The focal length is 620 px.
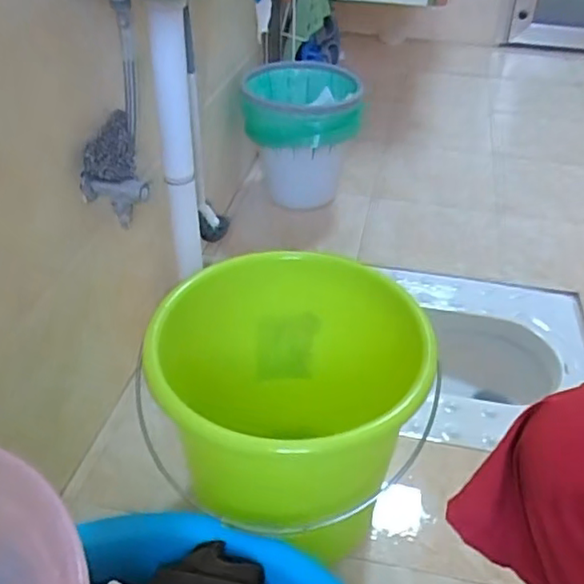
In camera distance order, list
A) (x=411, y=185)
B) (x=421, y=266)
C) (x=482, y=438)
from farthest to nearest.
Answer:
(x=411, y=185) > (x=421, y=266) > (x=482, y=438)

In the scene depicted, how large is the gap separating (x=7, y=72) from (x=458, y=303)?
85.6 cm

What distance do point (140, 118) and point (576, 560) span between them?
2.380ft

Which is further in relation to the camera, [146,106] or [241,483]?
[146,106]

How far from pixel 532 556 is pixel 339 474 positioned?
22.6cm

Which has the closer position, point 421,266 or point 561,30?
point 421,266

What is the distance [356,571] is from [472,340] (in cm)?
55.3

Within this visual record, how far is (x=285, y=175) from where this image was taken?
1447 mm

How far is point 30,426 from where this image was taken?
77.0cm

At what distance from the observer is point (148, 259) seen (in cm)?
104.0

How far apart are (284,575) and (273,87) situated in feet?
3.570

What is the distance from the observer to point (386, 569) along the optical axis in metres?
0.789

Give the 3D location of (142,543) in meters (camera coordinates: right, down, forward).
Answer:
(-0.151, 0.255, 0.652)

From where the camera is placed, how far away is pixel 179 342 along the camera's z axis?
2.700ft

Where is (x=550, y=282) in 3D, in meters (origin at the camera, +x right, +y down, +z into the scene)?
(0.523, -0.019, 1.245)

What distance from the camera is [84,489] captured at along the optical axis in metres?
0.912

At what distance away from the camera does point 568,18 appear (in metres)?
2.225

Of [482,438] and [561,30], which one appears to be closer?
[482,438]

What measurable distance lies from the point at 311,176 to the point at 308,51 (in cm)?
30.1

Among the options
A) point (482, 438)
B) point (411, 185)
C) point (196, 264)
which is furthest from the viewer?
point (411, 185)

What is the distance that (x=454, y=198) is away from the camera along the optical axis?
1.465m

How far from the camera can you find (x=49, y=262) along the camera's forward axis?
0.765m

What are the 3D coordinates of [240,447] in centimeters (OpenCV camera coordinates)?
(-4.7, 14.3, 58.4)
